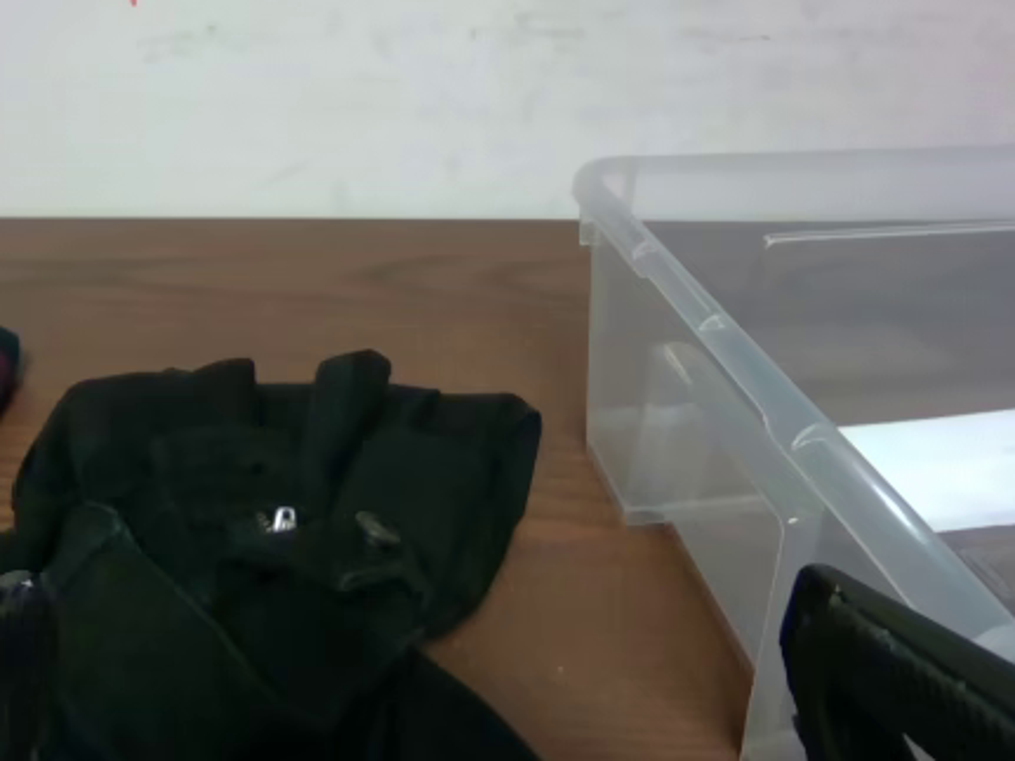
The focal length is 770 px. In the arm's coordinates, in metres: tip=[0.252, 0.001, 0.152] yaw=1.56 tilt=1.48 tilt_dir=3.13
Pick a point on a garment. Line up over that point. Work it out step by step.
Garment: at (246, 623)
Where the gripper would land: below the picture
Offset right in the picture ≈ -0.041 m
Offset up in the picture ≈ 0.073 m
Picture right, in the arm's axes = (cos(yaw), sin(yaw)) = (cos(1.56), sin(1.56)) = (0.011, 1.000)
Picture up, in the arm's axes = (-sin(yaw), cos(yaw)) = (-1.000, 0.011)
Move = offset right × picture right + offset up × picture up = -0.041 × (0.011, 1.000) + 0.073 × (-1.000, 0.011) = (-0.073, -0.040) m
New position = tip + move = (0.252, 0.001) + (-0.073, -0.040) = (0.179, -0.039) m
Distance to move = √((-0.073)² + (-0.040)²) = 0.083 m
Lined up before moving (within 0.02 m)? 0.083 ≥ 0.02, so no
